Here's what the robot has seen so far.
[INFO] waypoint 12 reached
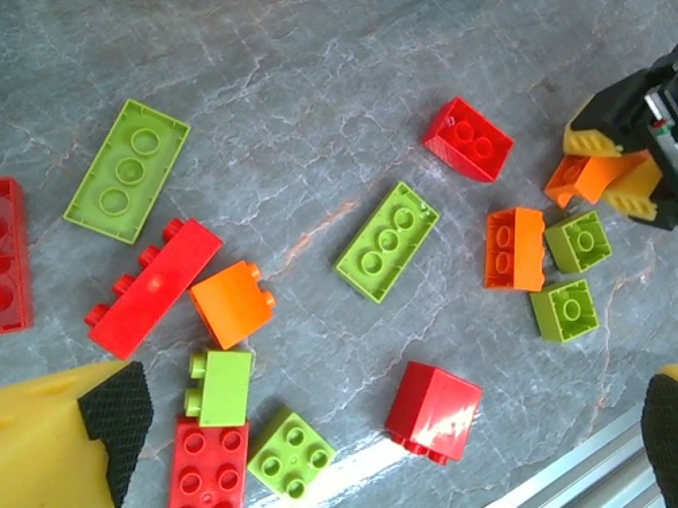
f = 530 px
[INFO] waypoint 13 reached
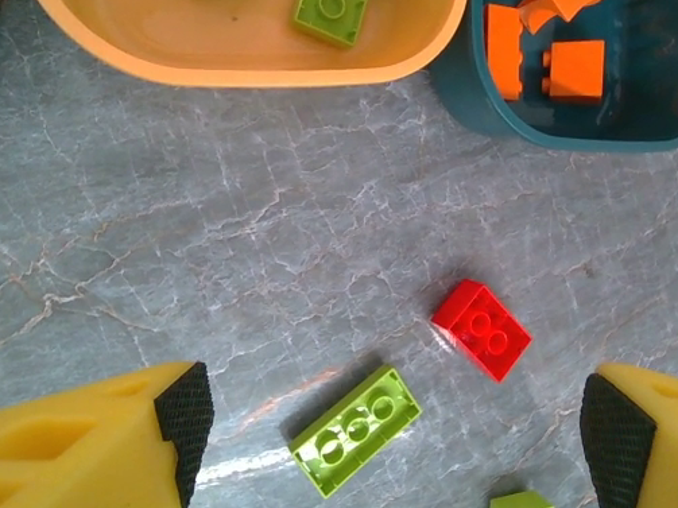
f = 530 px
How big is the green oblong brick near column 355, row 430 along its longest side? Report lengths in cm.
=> Around 6 cm
